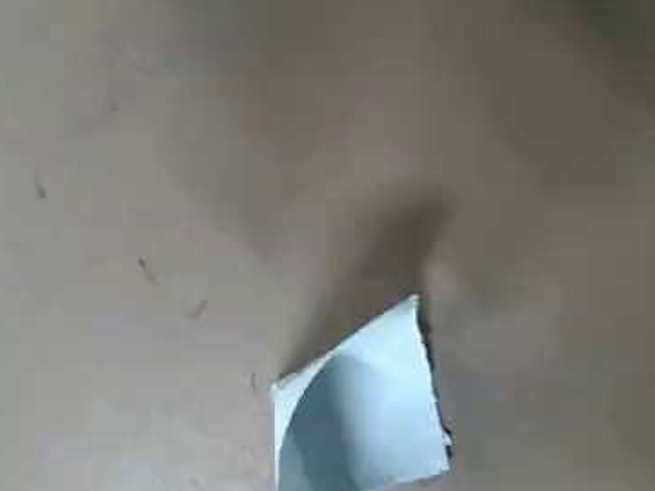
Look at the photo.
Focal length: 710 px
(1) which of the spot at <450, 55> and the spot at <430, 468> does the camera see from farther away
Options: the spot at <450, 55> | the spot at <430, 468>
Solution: the spot at <430, 468>
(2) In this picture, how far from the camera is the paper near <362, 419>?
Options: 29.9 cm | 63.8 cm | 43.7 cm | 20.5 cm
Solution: 20.5 cm
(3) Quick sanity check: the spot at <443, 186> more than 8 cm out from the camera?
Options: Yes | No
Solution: Yes
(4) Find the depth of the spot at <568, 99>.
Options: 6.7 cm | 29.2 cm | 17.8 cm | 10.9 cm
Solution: 17.8 cm
